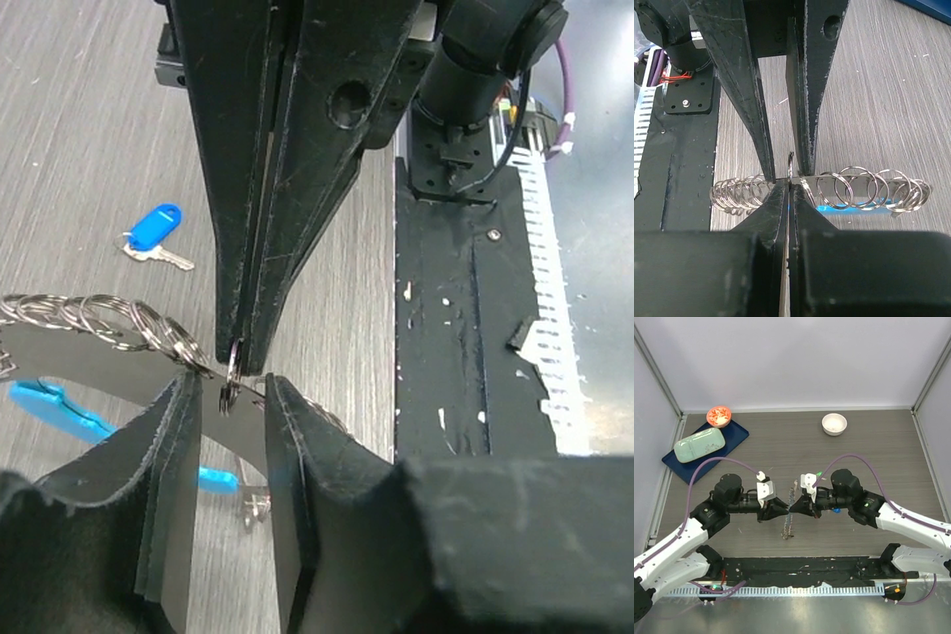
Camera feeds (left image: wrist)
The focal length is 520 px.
Straight-line distance, gripper fingertips to the blue key at pixel (156, 232) (metres)? Tell me briefly.
About 0.254 m straight-line.
